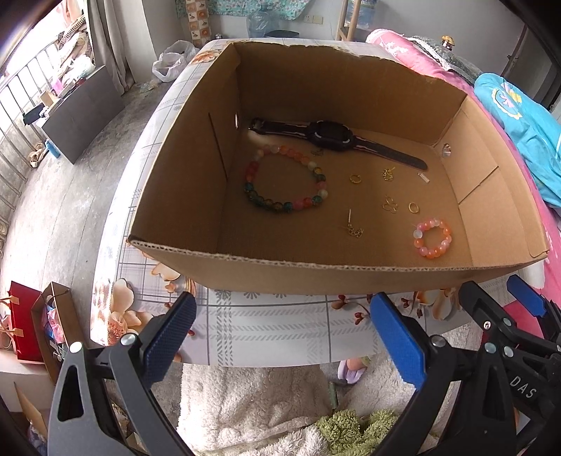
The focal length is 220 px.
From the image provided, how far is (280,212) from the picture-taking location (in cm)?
19.0

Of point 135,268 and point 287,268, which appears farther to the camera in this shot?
point 135,268

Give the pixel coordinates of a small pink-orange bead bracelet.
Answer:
(432, 237)

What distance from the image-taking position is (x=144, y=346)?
0.06 m

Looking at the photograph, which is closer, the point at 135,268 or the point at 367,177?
the point at 135,268

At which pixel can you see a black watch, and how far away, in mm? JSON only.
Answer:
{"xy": [331, 137], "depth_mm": 214}

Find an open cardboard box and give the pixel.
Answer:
(316,277)

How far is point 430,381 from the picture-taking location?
4.5cm

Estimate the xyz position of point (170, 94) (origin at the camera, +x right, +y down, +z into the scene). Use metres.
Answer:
(-0.188, -0.241, 0.273)

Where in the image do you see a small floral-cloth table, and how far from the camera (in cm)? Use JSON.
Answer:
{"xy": [267, 326], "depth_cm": 15.4}

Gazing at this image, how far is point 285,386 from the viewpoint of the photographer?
0.20m

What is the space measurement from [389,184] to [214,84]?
19.5 cm

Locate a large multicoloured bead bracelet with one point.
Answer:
[286,179]

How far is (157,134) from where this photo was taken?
22.8 centimetres

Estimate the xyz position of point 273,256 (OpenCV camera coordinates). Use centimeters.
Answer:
(-0.6, 1.6, 17.5)

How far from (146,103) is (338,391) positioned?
1.65 m

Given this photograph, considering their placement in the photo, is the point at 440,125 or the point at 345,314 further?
the point at 440,125

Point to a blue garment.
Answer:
(522,119)

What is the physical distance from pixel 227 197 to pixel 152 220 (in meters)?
0.12

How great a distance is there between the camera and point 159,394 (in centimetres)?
45.8

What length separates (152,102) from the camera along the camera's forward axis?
93.7 cm

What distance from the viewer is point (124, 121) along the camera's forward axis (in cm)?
88.5

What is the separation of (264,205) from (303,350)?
125 mm
